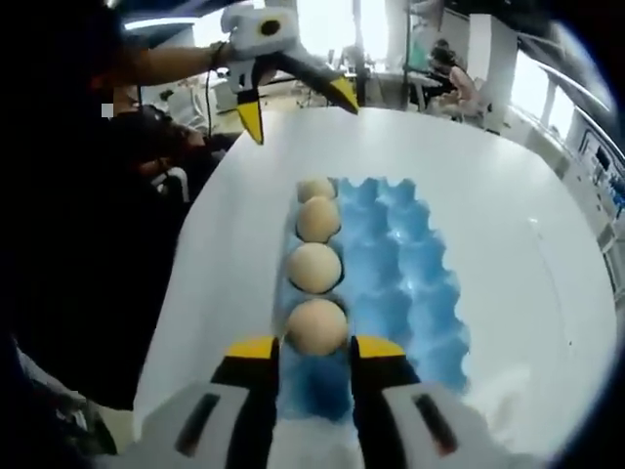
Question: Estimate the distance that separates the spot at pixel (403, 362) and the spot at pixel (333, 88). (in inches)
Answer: about 9.7 in

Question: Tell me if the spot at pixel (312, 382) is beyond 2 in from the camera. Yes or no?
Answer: yes

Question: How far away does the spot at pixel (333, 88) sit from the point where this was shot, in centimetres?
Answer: about 18.1 cm

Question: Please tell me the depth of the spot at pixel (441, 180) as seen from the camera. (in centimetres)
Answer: about 27.9 cm

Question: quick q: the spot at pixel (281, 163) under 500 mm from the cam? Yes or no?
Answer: yes

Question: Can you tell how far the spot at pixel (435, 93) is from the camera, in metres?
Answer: about 1.523 m

